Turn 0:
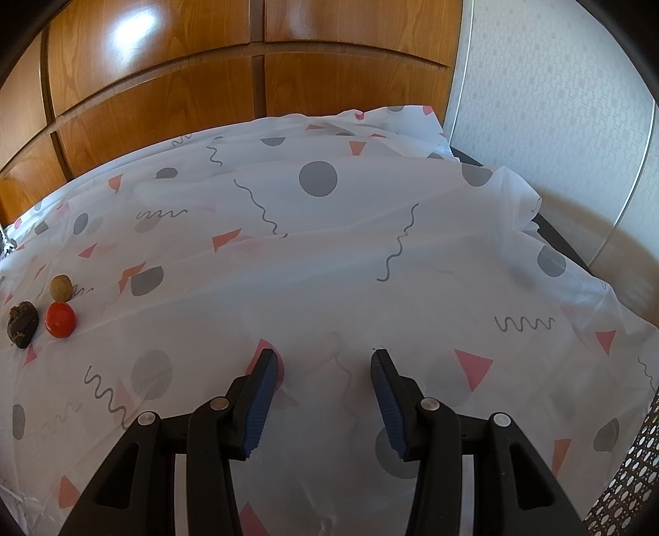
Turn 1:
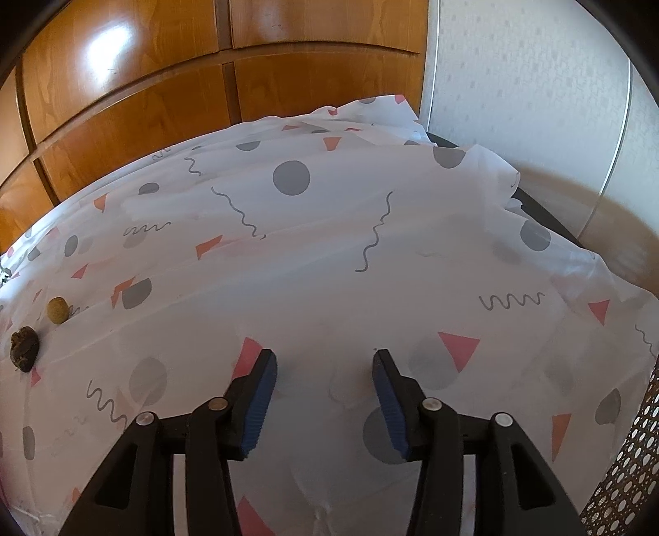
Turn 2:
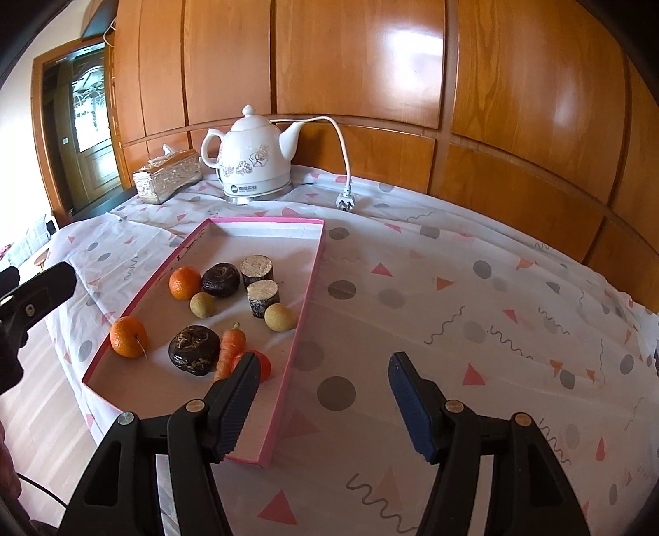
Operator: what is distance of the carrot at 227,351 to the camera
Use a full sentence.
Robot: Relative to the camera, the carrot at 227,351 sits at a depth of 19.3 cm.
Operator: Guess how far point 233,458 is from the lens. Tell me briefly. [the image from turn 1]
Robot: Point 233,458 sits 6.1 cm from the camera.
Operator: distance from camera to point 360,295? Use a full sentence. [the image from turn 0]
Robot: Seen from the camera, point 360,295 lies at a depth of 15.4 cm.
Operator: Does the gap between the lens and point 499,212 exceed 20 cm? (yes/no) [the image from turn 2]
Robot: yes
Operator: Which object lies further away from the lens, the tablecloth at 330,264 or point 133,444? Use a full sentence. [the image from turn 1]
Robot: From the camera's viewpoint, the farther of the tablecloth at 330,264 and point 133,444 is the tablecloth at 330,264.
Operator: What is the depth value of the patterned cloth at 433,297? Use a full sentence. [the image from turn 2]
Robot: The distance from the camera to the patterned cloth at 433,297 is 27.7 cm.
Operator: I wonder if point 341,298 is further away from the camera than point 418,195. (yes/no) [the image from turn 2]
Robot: no
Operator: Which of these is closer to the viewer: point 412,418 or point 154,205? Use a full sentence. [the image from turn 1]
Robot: Of point 412,418 and point 154,205, the shallower in depth is point 412,418.
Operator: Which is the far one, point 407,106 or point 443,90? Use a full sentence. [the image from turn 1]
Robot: As for point 407,106 and point 443,90, the farther away is point 443,90.
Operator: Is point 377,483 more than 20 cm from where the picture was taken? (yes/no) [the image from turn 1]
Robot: no
